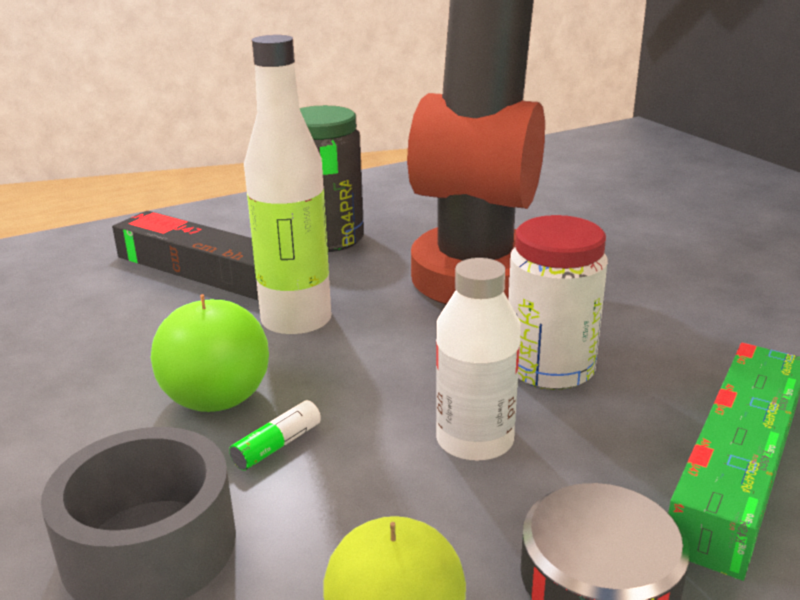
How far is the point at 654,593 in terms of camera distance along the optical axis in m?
0.408

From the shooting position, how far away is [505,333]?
1.676ft

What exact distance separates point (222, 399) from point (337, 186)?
29.3 centimetres

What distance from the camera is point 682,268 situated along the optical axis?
2.590 ft

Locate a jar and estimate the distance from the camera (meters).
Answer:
(558, 299), 0.575 meters

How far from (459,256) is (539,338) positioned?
0.159 m

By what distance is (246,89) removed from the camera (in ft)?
11.160

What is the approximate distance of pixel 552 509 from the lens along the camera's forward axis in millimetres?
456

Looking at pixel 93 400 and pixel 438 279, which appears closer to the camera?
pixel 93 400

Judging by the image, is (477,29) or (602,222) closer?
(477,29)

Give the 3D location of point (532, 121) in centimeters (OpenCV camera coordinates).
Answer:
(10.6, -14.3, 67.7)

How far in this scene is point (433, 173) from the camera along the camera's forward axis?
2.278ft

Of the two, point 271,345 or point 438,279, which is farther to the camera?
point 438,279

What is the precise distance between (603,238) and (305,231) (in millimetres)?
228

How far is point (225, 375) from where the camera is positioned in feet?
1.845

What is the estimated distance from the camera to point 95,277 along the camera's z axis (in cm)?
79.3

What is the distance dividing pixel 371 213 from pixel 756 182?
454 mm

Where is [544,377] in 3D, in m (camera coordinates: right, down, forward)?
(0.104, 0.056, 0.606)
